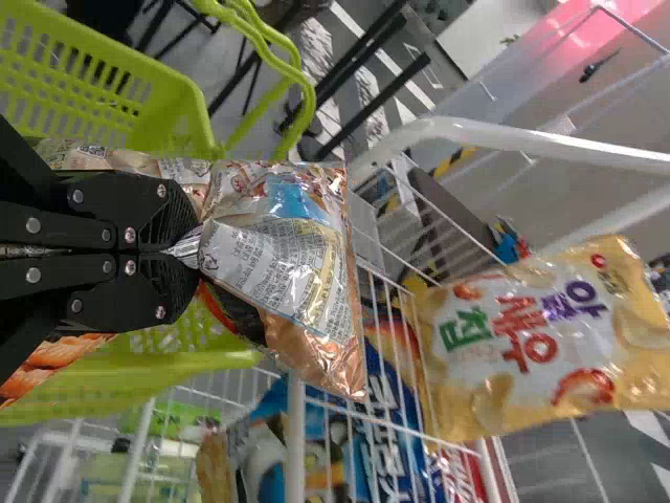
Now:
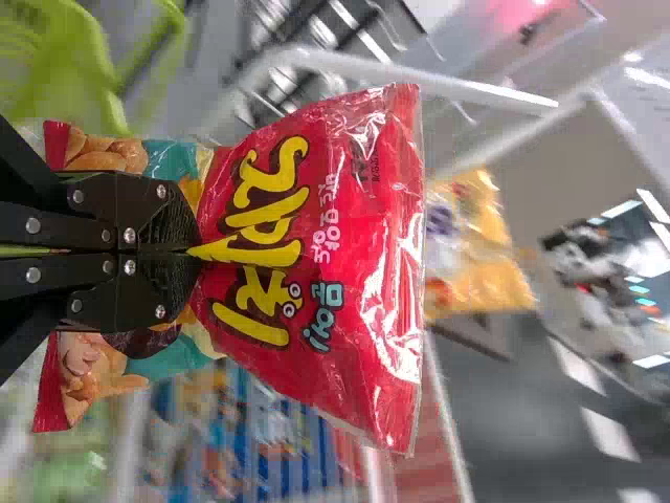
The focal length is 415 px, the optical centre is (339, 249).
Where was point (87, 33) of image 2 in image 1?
[190, 99]
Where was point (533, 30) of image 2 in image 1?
[595, 69]
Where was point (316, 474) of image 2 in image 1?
out of view
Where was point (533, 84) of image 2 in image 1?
[597, 124]
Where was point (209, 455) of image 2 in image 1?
out of view
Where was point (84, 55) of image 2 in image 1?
[185, 120]
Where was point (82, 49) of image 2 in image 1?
[184, 115]
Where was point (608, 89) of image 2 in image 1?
out of view
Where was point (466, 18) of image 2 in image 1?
[518, 60]
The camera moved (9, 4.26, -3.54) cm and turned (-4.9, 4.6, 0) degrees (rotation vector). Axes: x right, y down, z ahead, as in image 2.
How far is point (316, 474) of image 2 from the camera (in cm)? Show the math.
In image 1: out of view, so can't triangulate
Depth by eye ≈ 40.7 cm
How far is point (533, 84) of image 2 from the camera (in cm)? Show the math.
In image 1: (597, 124)
Lens distortion: small
With the camera's turn undone = (597, 124) rotated by (4.9, -4.6, 0) degrees = (560, 91)
Disparity in x = 560 − 533 = 27 px
Pixels from centre = 560 − 339 = 221 px
Depth = (focal length × move right − pixels from centre × move ahead) ÷ disparity = (415 × 9 − 221 × (-3.54)) ÷ 27 = (3735 − (-782.34)) ÷ 27 = 4517.34 ÷ 27 = 167.3 cm
